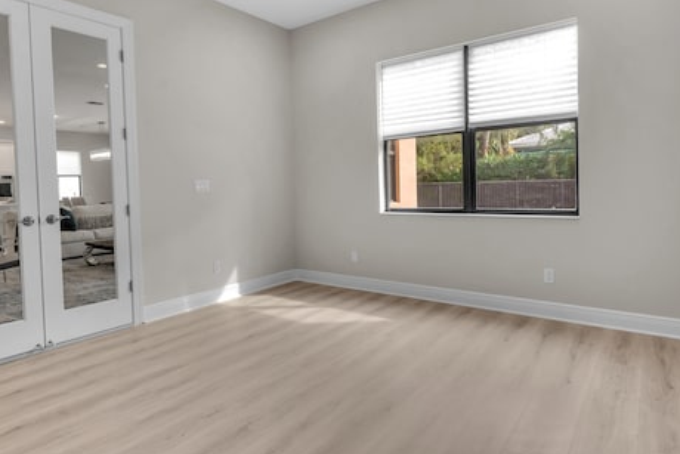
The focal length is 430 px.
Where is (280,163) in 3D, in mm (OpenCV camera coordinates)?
(-760, -823, 5381)

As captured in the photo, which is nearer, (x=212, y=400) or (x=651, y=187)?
(x=212, y=400)

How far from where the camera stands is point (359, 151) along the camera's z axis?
491 centimetres

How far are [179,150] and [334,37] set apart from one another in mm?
2277

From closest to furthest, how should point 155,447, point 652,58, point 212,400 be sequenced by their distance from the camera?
point 155,447 < point 212,400 < point 652,58

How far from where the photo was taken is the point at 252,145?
500cm

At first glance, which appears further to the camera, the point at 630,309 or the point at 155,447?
the point at 630,309

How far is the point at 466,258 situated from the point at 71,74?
12.7ft

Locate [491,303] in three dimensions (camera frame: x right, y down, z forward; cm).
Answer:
(145, 72, 411)

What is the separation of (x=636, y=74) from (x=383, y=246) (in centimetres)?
280

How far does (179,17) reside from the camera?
4.14m

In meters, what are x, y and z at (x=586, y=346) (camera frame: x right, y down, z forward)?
(1.80, 0.86, 3.17)

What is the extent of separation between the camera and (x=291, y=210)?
5.59 m

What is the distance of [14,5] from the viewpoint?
3.06m

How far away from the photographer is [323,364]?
3.03 metres

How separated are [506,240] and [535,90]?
1.38 metres

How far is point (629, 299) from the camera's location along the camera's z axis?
3.42 meters

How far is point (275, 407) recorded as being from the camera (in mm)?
2470

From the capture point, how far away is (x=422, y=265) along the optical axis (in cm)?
456

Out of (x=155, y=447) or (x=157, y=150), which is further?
(x=157, y=150)

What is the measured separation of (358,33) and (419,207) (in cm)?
213

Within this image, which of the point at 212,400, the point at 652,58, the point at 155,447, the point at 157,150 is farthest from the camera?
the point at 157,150

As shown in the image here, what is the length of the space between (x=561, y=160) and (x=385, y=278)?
2.18 metres
